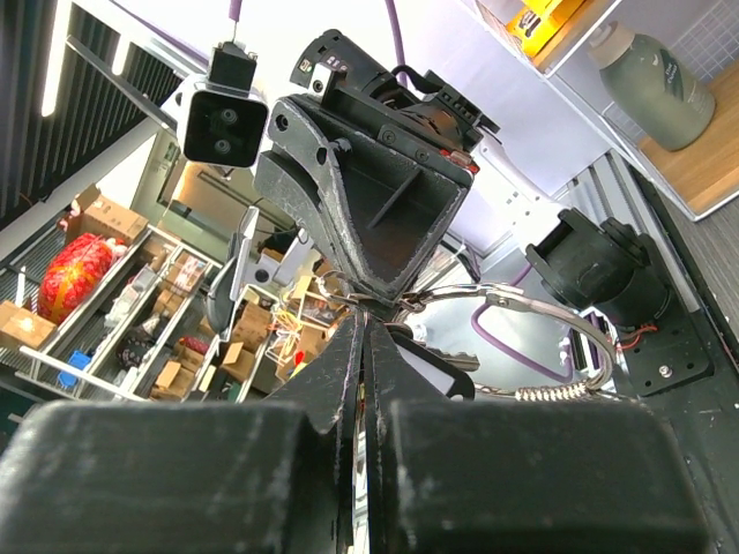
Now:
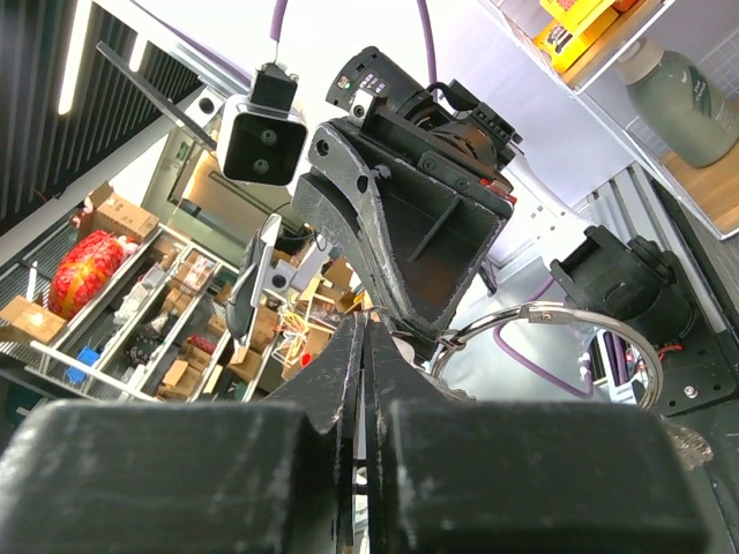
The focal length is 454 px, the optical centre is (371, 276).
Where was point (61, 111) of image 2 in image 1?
[44, 113]
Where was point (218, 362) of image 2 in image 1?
[211, 363]
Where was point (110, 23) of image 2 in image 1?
[91, 25]
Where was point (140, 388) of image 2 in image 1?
[133, 390]
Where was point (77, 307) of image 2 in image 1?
[67, 311]
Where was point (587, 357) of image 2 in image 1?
[567, 341]
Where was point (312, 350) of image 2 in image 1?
[305, 347]
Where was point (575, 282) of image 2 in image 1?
[550, 265]
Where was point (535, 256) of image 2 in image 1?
[515, 246]
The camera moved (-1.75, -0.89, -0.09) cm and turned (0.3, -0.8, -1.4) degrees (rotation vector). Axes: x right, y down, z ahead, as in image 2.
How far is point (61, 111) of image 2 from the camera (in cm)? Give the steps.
Match in image 1: (44, 113)
Lens distortion: small
Corrected for the turn = (44, 113) rotated by (-0.3, 0.8, 1.4) degrees = (58, 109)
Disparity in x = 58 − 61 = -3 px, too small to triangulate
Depth by eye ≈ 319.7 cm
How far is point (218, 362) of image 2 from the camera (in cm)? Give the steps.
Match in image 1: (211, 363)
Lens distortion: small
Corrected for the turn = (211, 363) rotated by (-0.3, 0.8, 1.4) degrees = (216, 361)
Disparity in x = 216 − 218 = -2 px, too small to triangulate
Depth by eye ≈ 354.8 cm
